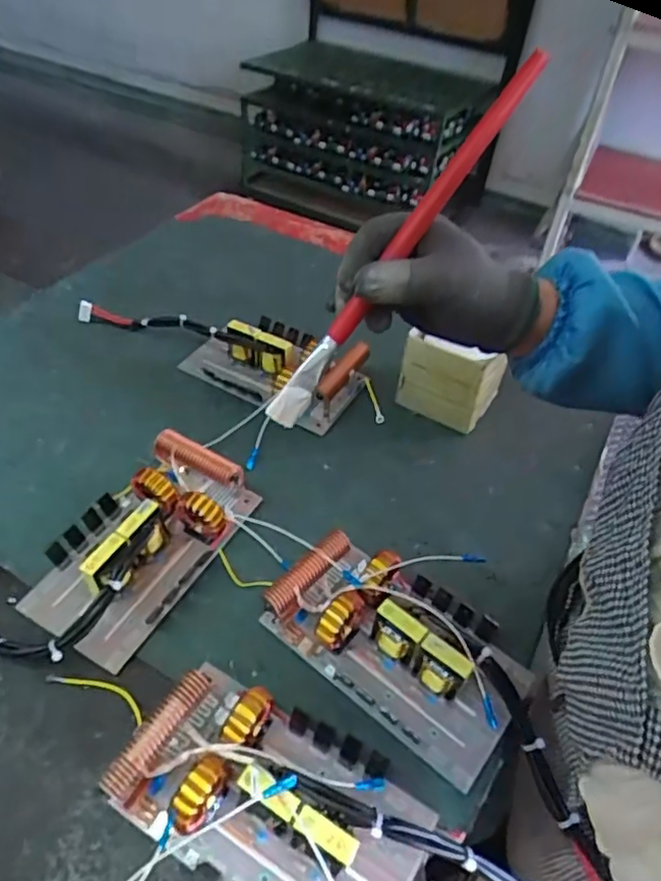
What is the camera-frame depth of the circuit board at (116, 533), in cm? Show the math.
Opposite edges: (210, 450), (54, 636)
True size across the view ≈ 23.9 cm
Apparent size = √((210 - 54)² + (636 - 450)²) = 243 px
Focal length ≈ 620 px
Depth = focal length × true size / apparent size = 620 × 23.9 / 243 = 61.0 cm
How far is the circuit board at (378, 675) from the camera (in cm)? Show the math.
Opposite edges: (290, 569), (496, 745)
True size across the view ≈ 24.3 cm
Apparent size = √((496 - 290)² + (745 - 569)²) = 271 px
Depth = focal length × true size / apparent size = 620 × 24.3 / 271 = 55.6 cm
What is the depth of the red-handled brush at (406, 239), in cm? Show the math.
Opposite edges: (548, 55), (275, 423)
True size across the view ≈ 30.0 cm
Apparent size = √((548 - 275)² + (423 - 55)²) = 458 px
Depth = focal length × true size / apparent size = 620 × 30.0 / 458 = 40.6 cm
